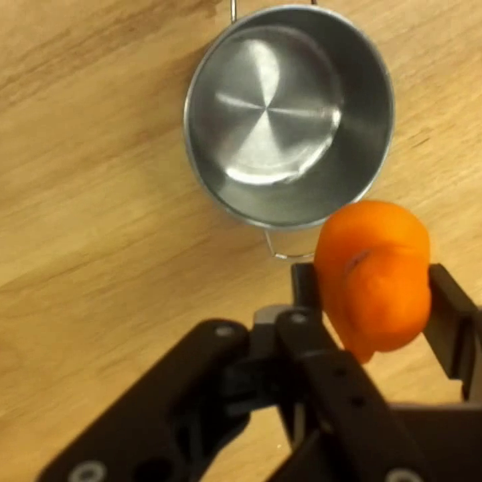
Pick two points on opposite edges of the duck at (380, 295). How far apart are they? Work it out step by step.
Real span: about 5.0 cm
Edge pixels: (361, 201), (392, 351)
Span in the image = sqrt((392 - 361)^2 + (351 - 201)^2) = 153 px
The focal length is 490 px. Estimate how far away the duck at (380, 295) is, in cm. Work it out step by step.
Depth = focal length * real span / span in the image = 490 * 5.0 / 153 = 16.0 cm
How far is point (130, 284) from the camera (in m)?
0.301
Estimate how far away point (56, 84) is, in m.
0.251
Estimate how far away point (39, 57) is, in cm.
24.5
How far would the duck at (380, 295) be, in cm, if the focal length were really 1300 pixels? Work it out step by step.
Depth = focal length * real span / span in the image = 1300 * 5.0 / 153 = 42.5 cm
